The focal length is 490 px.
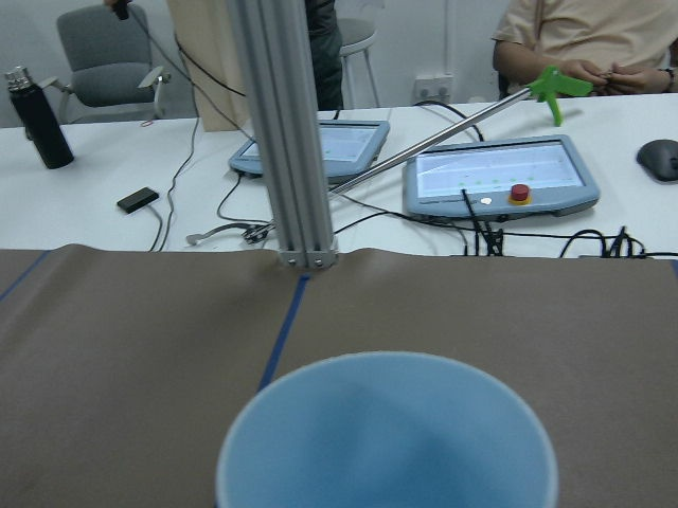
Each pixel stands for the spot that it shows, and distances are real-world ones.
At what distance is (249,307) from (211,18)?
0.770 metres

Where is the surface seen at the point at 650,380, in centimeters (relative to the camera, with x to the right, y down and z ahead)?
(26.5, 10.9, 41.4)

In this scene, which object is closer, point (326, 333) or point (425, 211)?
point (326, 333)

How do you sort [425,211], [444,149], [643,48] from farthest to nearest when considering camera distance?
[643,48], [444,149], [425,211]

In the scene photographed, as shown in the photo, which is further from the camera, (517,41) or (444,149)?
(517,41)

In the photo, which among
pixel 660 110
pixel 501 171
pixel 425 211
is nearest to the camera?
pixel 425 211

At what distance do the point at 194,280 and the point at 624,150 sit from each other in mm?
783

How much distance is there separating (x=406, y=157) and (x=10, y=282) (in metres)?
0.645

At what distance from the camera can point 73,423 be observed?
460mm

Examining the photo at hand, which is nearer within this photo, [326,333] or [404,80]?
[326,333]

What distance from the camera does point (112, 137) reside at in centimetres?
126.3

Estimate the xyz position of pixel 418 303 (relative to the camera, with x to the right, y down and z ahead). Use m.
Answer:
(0.085, 0.054, 0.519)

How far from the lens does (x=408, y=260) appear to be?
1.869ft

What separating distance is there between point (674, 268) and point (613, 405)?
0.645 feet

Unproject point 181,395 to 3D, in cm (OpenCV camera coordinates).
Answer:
(-15.1, 13.8, 47.0)

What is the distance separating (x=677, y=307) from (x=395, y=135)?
2.244 feet

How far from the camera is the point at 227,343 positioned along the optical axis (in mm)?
514

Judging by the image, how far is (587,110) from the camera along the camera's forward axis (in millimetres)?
1029

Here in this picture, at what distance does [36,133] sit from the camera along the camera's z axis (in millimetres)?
1112

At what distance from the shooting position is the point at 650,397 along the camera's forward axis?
1.318 ft

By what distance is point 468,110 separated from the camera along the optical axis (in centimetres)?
109.3

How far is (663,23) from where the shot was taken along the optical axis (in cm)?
118.9

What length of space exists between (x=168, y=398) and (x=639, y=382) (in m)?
0.424
